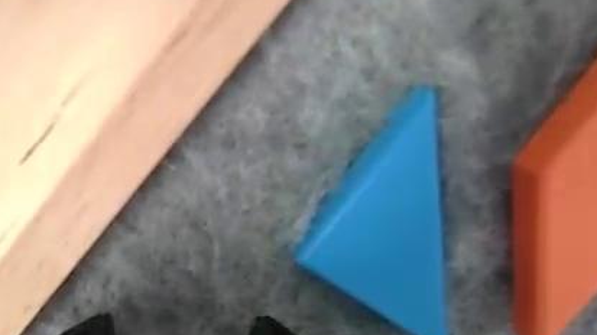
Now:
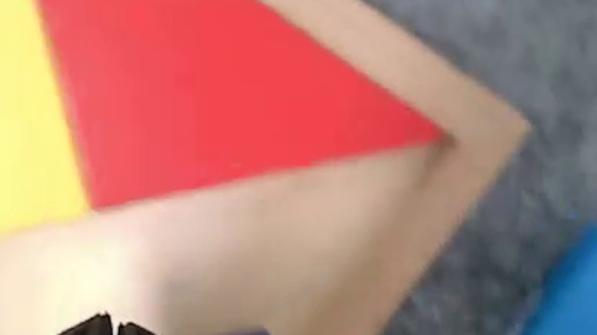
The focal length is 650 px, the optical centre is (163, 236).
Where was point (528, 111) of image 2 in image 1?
out of view
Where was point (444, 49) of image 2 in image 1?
out of view
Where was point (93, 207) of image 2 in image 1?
out of view
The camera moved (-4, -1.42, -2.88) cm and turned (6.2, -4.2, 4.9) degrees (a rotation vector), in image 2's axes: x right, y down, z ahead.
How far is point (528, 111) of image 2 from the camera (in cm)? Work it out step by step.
Match in image 1: out of view, so can't triangulate
Depth ≈ 13.1 cm
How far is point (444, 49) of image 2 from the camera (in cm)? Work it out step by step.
Match in image 1: out of view, so can't triangulate
Depth ≈ 12.8 cm
